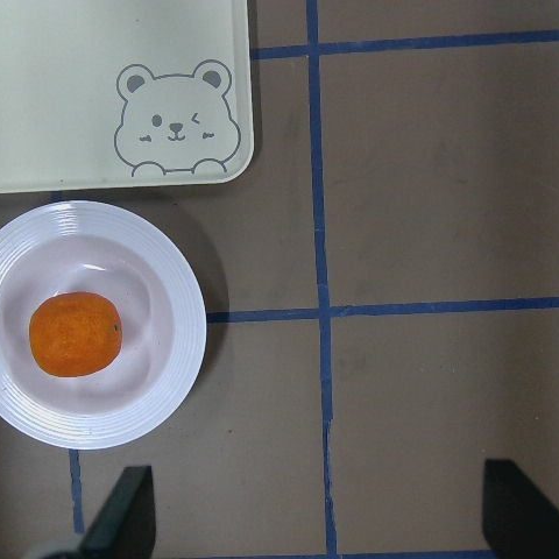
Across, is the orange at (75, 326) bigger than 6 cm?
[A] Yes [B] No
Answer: A
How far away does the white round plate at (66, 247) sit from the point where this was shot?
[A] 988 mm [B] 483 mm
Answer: B
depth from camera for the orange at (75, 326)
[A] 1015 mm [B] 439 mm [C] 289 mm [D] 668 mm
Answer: B
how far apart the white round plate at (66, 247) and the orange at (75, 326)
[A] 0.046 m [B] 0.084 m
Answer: B
